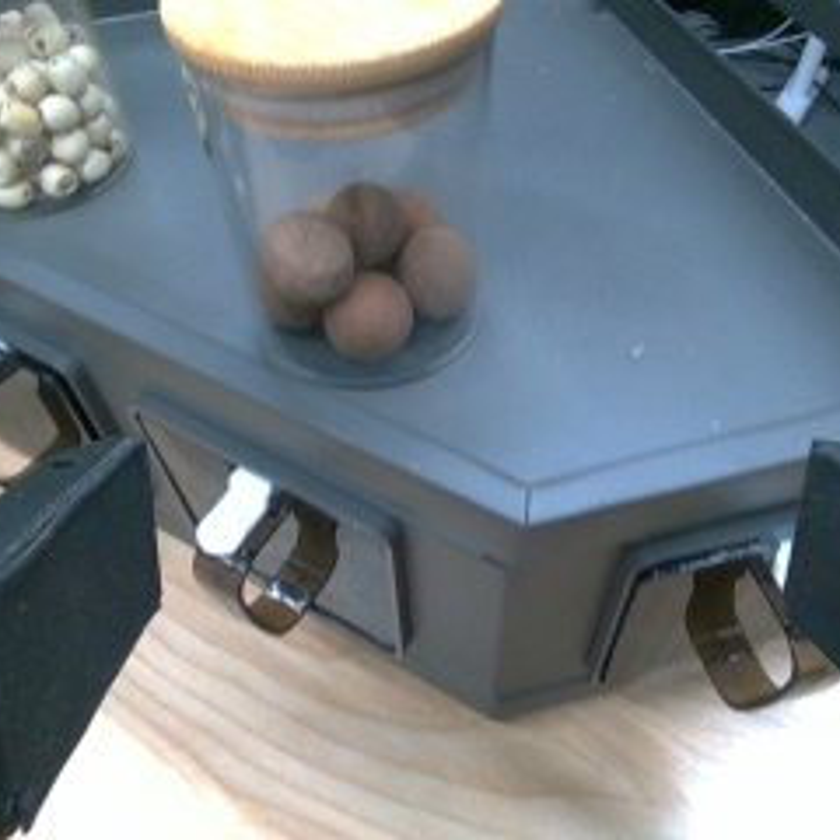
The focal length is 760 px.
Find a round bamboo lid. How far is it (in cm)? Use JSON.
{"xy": [285, 47], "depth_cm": 13.0}
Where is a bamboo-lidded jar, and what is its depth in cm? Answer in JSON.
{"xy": [337, 82], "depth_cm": 12.9}
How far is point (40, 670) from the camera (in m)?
0.070
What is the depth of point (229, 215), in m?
0.170
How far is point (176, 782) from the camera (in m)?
0.252
